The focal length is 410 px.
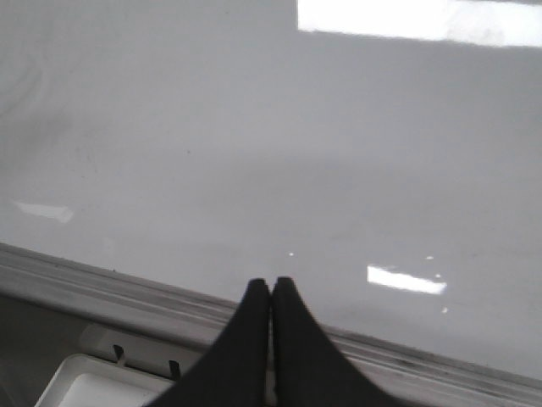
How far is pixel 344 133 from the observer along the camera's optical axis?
161 mm

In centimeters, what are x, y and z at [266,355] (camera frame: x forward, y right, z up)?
(7.8, -0.2, -3.0)

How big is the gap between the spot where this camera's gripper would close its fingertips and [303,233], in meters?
0.048

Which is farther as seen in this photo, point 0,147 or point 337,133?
point 0,147

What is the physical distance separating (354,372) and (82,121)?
0.513 feet

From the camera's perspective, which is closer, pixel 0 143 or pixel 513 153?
pixel 513 153

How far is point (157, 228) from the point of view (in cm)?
17.0

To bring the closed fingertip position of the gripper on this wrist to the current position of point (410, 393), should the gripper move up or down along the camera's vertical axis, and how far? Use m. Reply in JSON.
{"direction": "down", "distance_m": 0.038}

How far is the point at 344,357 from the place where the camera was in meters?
0.075

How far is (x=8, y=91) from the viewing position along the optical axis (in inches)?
7.27

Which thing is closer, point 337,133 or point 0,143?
point 337,133

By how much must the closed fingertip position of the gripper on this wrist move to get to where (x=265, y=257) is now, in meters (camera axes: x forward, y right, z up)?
(0.045, -0.004, 0.007)

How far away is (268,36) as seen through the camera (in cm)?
16.9

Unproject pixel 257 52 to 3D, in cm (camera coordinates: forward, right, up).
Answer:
(16.9, -0.7, 5.8)

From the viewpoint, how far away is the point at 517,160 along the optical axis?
5.94 inches

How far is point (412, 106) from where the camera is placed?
0.518 ft

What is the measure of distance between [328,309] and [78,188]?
11.4cm

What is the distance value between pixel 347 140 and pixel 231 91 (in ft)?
0.168

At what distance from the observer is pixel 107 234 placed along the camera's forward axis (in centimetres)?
17.2

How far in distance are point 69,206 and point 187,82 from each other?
72 mm

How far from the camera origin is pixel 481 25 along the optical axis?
15.7 centimetres

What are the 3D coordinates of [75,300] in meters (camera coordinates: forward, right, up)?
(0.167, -0.079, -0.042)

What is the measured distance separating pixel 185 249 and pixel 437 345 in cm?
10.1

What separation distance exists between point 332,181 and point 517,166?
0.066 m

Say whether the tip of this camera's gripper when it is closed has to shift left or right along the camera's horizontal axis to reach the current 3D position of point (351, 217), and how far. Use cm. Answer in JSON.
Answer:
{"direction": "right", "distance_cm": 2.9}
